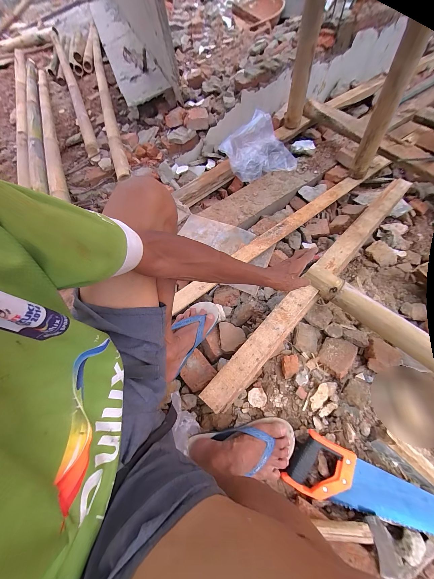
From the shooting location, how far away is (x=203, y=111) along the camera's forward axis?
1.01 metres

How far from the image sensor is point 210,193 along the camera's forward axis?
0.95 m

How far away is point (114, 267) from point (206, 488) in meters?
0.28

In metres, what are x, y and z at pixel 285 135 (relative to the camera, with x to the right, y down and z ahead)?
(0.341, -0.766, 1.060)

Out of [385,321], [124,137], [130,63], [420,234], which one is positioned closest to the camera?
[385,321]

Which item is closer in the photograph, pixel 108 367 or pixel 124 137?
pixel 108 367

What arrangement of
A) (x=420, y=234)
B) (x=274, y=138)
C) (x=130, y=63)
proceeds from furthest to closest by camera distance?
(x=130, y=63), (x=274, y=138), (x=420, y=234)

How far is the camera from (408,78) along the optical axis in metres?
0.66

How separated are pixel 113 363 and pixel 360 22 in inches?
78.99

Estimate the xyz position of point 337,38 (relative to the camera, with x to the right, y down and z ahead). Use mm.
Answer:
(654, -1365, 1161)

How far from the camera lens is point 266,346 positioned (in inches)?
21.04

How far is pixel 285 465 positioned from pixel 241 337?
12.05 inches

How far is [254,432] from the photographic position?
47.8 centimetres

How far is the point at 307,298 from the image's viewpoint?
589 mm

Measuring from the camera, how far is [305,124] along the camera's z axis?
1.05m

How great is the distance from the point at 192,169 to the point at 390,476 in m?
1.25

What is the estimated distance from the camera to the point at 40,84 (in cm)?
157.2

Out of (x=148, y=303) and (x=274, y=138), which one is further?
(x=274, y=138)

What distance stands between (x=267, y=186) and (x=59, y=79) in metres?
1.91

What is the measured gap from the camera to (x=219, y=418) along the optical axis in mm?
538

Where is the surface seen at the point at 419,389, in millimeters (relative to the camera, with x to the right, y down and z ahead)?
(544, 271, 575)

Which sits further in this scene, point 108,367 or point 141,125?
point 141,125

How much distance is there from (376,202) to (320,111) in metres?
0.62
